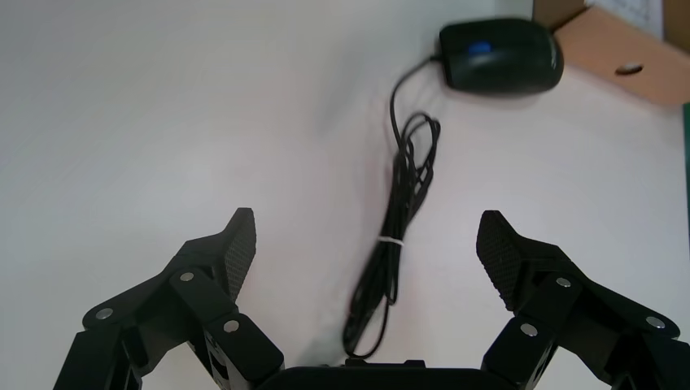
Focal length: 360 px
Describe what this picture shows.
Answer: A black wired computer mouse with its cable bundled up lies on a white surface between two black gripper fingers, with part of a brown cardboard box in the top right corner.
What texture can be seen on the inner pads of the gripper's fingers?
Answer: Fine ridges
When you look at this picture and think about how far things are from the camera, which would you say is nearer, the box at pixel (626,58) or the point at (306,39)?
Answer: Between the point at (306,39) and the box at pixel (626,58), the nearer to the camera turns out to be the point at (306,39).
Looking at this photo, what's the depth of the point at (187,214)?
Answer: The estimated depth of the point at (187,214) from the camera is 22.6 cm.
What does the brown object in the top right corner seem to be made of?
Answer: Cardboard
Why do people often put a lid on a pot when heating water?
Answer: A lid traps heat and steam, so the water boils sooner.
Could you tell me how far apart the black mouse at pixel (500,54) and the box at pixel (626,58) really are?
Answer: A straight line from the black mouse at pixel (500,54) to the box at pixel (626,58) would be 13.5 cm long.
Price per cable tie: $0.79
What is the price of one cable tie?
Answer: $0.79
